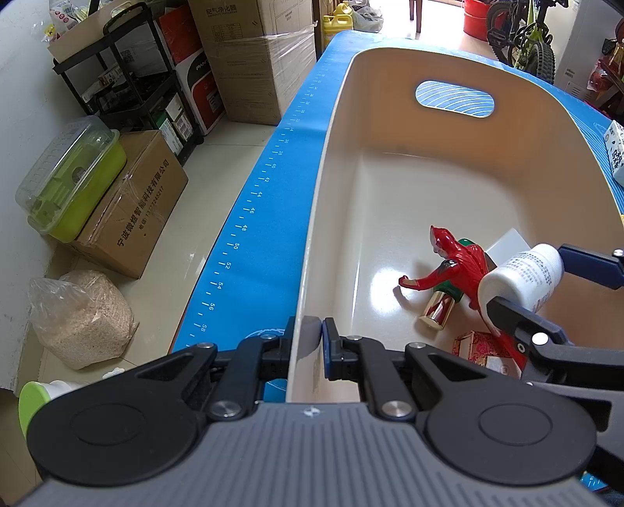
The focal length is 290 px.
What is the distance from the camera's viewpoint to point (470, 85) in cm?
20.5

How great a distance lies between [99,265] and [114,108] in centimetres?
50.9

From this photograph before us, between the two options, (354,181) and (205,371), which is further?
(354,181)

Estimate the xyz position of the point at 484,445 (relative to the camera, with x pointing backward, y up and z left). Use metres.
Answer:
(-0.039, -0.036, -0.032)

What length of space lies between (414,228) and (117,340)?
74.8cm

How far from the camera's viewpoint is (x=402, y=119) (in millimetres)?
254

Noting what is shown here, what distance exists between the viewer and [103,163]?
0.568m

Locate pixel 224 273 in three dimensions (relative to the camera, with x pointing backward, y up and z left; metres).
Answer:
(-0.242, -0.016, 0.076)

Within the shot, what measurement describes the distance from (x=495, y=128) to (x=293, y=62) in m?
0.866

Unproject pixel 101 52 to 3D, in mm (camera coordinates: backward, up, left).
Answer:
(-621, 705, 740)

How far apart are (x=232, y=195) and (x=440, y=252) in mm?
760

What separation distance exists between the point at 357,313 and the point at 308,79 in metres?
0.340

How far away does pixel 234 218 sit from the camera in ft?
0.872

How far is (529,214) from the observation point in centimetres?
23.1

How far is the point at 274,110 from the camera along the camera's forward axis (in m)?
0.927

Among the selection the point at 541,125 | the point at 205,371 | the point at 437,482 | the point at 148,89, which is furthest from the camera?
the point at 148,89

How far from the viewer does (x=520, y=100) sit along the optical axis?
0.193 m

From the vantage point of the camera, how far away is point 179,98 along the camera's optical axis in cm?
80.0

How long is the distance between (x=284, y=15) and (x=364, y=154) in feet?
2.508

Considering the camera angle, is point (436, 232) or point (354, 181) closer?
point (436, 232)

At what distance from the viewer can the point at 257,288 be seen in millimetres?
233

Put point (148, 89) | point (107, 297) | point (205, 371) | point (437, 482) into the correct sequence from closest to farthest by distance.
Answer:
point (437, 482)
point (205, 371)
point (107, 297)
point (148, 89)
